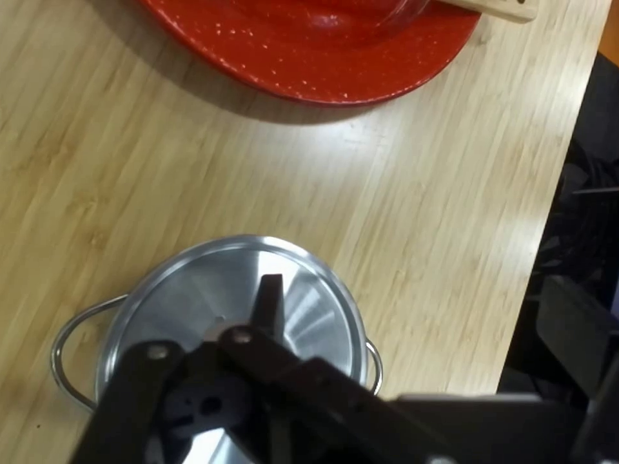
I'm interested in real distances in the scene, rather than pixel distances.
| the spot at pixel (62, 140) / the spot at pixel (0, 288) distance | 75 mm. |
| range the lid located at (186, 303) to the spot at pixel (429, 162) | 187 mm. |
| the lid located at (186, 303) observed depth | 204 mm. |
| lens-to-spot at pixel (558, 406) distance | 94 mm. |
